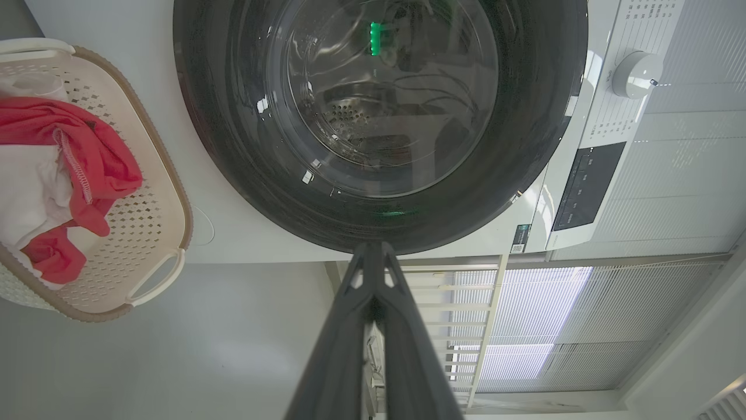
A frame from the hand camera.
Prompt: Please determine how far apart the knob seen at [638, 72] and the basket seen at [148, 217] are. In m, please. Digits only.
Response: 0.715

Prompt: Width across the knob, please. In m, please. Digits only.
Response: 0.049

Prompt: So how far away from us is the knob in this picture? In m, please. Digits only.
Response: 0.338

